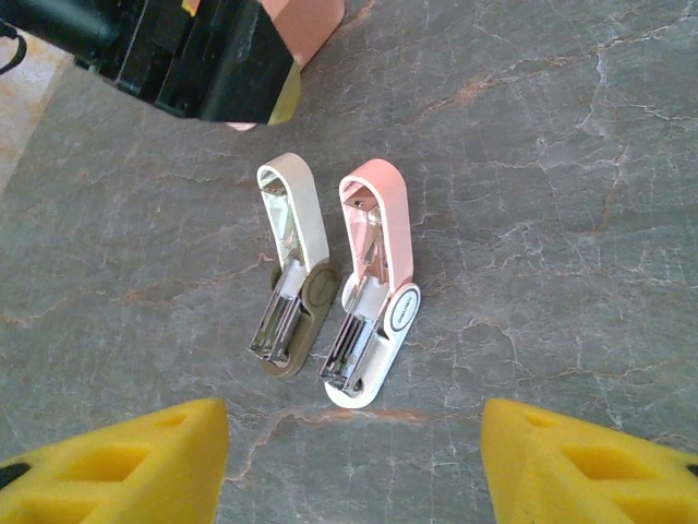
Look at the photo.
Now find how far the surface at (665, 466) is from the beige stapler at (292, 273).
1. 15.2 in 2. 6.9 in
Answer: 2
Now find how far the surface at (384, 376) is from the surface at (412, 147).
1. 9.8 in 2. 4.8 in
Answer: 2
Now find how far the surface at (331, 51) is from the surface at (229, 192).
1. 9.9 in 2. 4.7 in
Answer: 2
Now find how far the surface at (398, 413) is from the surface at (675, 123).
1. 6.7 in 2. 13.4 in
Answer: 1
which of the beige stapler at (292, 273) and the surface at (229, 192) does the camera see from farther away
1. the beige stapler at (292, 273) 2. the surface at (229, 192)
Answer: 2
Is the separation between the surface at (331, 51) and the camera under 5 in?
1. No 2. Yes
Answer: 1
